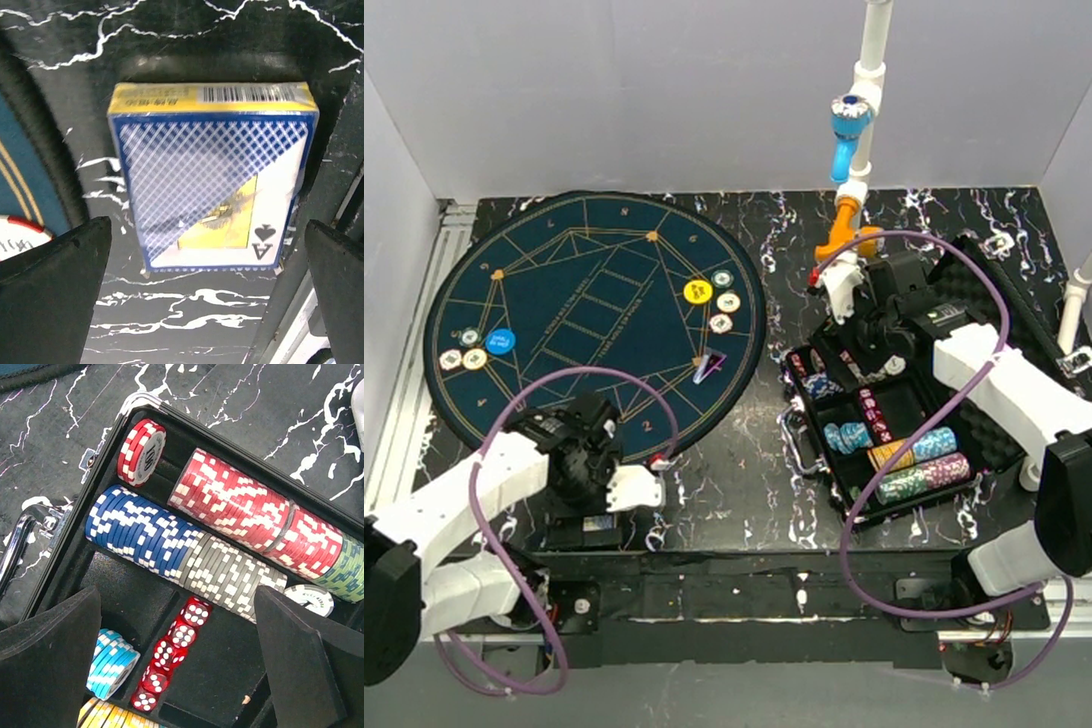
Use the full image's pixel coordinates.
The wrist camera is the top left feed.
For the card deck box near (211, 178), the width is 6.5 cm.
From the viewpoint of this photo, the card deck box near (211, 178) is 11.8 cm away.
